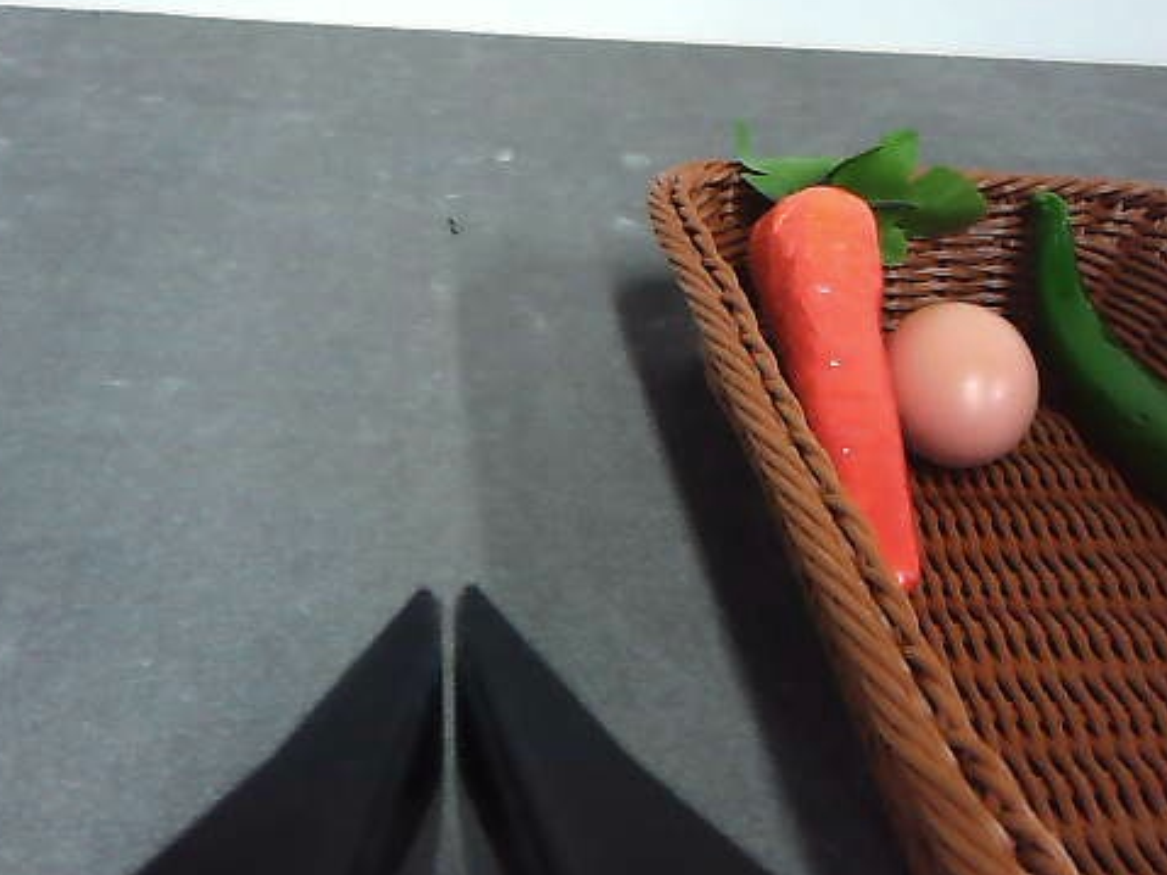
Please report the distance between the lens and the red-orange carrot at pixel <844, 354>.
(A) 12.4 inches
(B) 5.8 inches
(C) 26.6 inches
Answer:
A
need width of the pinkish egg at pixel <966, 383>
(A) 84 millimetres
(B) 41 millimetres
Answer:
B
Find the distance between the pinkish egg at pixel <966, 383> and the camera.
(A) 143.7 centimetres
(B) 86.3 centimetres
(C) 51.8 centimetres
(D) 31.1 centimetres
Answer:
D
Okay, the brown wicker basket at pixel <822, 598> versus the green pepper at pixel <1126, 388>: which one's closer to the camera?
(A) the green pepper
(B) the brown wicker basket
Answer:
B
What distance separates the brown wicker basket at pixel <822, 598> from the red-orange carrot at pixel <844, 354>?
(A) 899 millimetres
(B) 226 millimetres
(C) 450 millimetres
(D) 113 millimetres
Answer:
D
